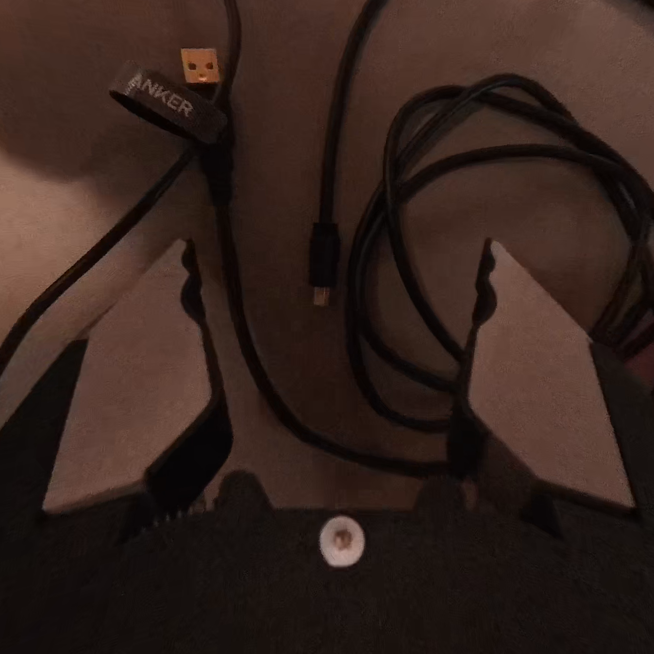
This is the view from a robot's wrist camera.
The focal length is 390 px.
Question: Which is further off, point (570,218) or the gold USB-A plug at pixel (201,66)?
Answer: Point (570,218), by depth.

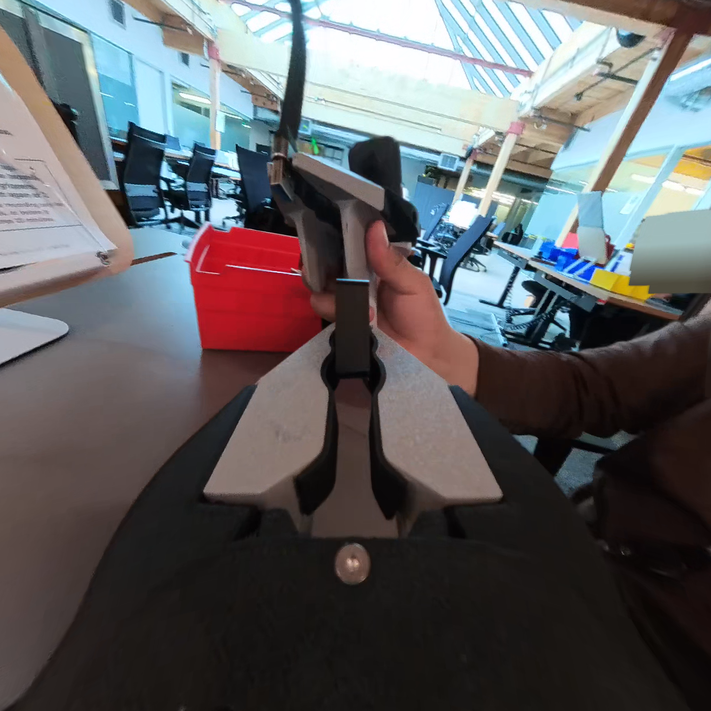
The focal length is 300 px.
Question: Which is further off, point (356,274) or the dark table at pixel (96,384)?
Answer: The dark table at pixel (96,384), by depth.

